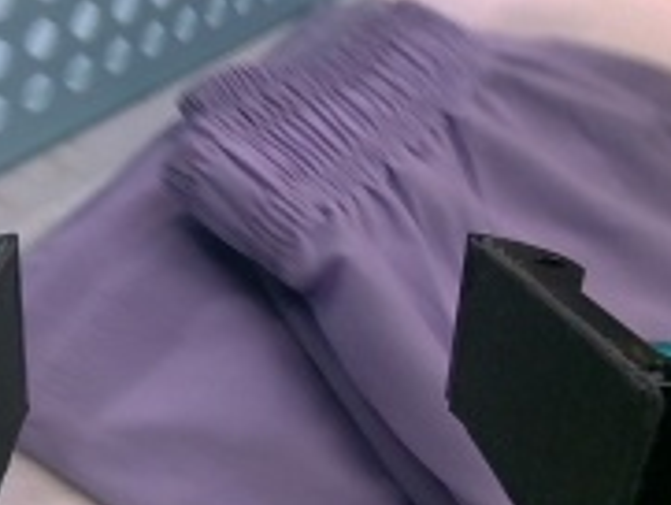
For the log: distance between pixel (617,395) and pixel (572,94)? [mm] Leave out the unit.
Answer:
217
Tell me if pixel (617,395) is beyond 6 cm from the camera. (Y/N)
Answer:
Y.
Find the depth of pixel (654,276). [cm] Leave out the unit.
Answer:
24.4
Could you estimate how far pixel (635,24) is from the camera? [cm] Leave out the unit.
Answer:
39.5
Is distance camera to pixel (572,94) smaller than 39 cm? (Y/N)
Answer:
Y.
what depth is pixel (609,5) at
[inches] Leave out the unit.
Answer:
15.9
